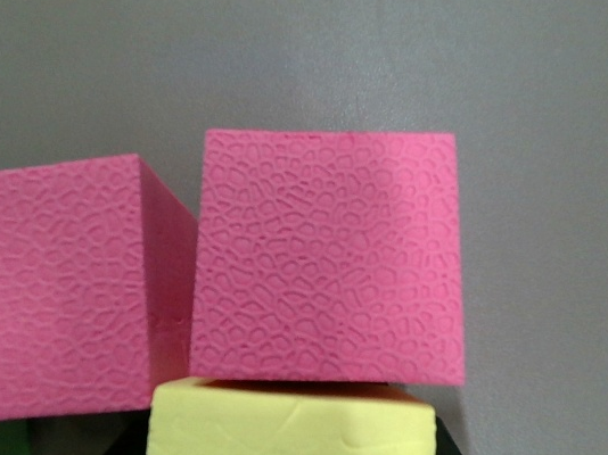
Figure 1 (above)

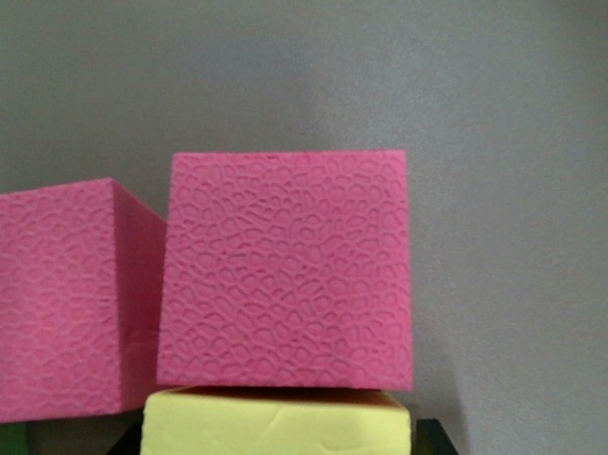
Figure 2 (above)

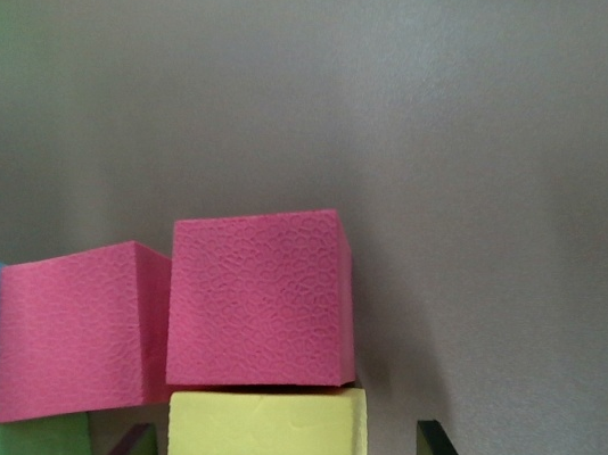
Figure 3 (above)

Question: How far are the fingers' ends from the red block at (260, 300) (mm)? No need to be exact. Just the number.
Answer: 52

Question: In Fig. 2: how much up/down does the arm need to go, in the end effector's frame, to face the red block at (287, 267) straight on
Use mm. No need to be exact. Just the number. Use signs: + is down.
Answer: -66

